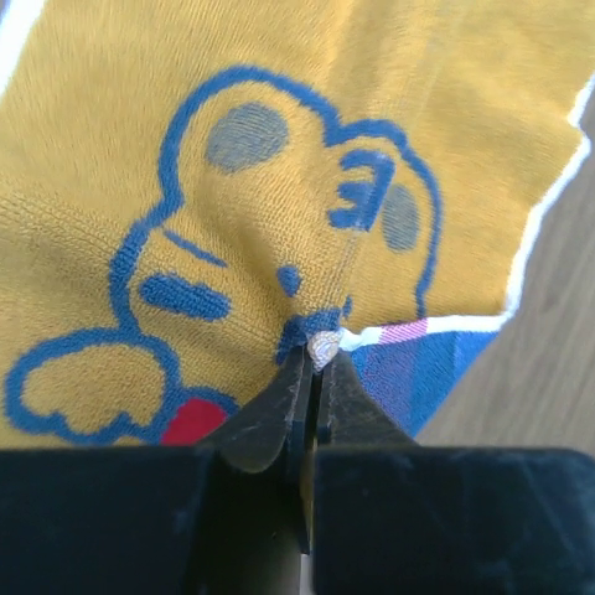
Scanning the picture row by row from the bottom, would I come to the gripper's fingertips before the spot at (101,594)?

No.

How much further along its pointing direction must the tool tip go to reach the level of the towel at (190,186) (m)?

Around 0.035 m to go.

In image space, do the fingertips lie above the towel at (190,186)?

No.

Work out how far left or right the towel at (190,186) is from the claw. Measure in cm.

For the towel at (190,186): 3.8 cm to the left.

